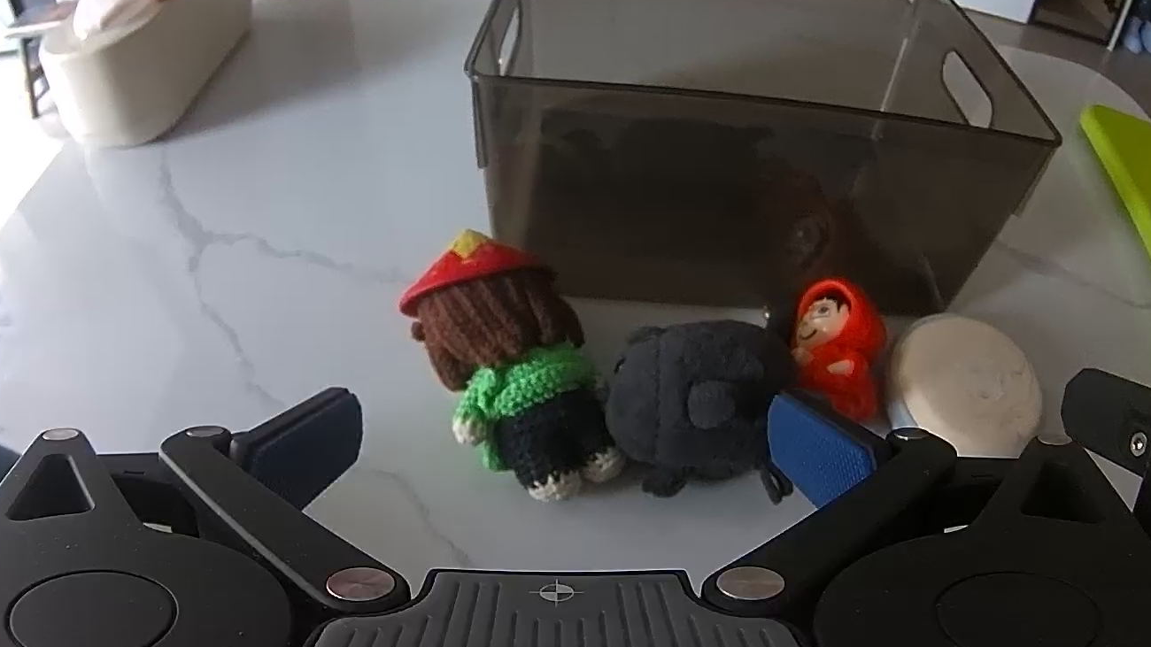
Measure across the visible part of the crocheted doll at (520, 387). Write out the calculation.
Physical size ≈ 12.1 cm
Endpoints: (456, 238), (567, 496)
Size in the image = √((567 - 456)² + (496 - 238)²) = 281 px
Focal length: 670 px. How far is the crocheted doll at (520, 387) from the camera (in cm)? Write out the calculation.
Distance = focal length · physical size / size in the image = 670 · 12.1 / 281 = 28.9 cm
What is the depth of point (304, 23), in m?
0.549
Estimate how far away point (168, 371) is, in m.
0.292
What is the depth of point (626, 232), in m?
0.309
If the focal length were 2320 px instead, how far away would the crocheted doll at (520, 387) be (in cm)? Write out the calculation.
Distance = focal length · physical size / size in the image = 2320 · 12.1 / 281 = 99.9 cm
